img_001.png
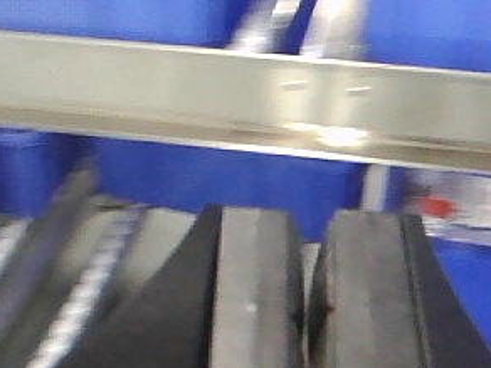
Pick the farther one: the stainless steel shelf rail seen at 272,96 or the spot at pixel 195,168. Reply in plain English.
The spot at pixel 195,168 is further.

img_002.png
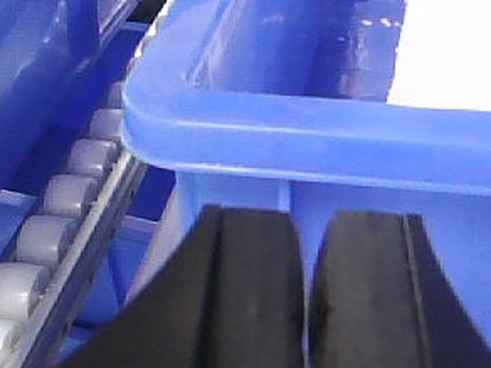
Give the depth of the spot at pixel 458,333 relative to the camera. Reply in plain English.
Roughly 0.09 meters from the viewpoint.

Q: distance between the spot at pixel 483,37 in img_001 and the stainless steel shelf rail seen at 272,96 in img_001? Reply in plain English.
Estimated: 0.19 meters.

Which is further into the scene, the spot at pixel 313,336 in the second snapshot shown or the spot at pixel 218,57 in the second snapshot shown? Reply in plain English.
The spot at pixel 218,57 in the second snapshot shown is deeper.

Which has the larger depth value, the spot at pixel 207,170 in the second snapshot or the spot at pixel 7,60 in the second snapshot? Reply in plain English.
The spot at pixel 7,60 in the second snapshot is more distant.

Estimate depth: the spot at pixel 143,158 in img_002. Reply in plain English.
0.21 meters or so.

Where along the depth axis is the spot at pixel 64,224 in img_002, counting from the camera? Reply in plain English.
Close to 0.44 meters.

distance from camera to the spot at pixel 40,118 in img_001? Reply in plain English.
0.80 meters or so.

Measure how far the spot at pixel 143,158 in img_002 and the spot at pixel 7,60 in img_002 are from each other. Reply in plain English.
Just about 0.25 meters.

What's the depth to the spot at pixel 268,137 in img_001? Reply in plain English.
I'd estimate 0.74 meters.

